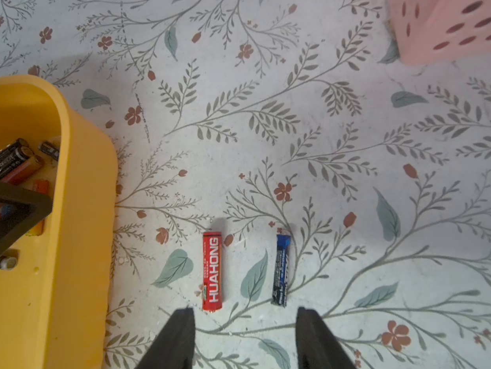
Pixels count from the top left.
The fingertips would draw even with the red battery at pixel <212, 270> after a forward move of 0.070 meters.
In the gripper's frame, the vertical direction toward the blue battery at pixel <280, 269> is down.
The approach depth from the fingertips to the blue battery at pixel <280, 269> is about 0.066 meters.
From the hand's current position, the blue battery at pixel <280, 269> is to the right.
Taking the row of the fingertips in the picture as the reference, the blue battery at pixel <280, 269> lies above it.
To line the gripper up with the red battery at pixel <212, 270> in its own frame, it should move 0.022 meters left and 0.045 meters down.
